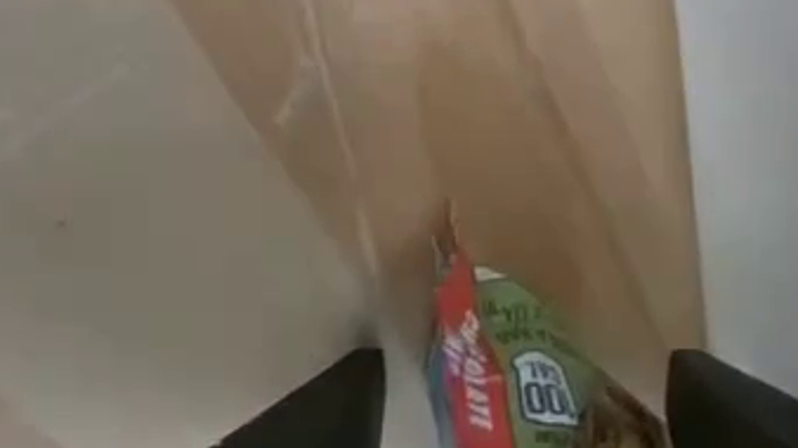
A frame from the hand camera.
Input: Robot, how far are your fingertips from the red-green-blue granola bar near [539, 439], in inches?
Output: About 0.3 in from the red-green-blue granola bar near [539, 439].
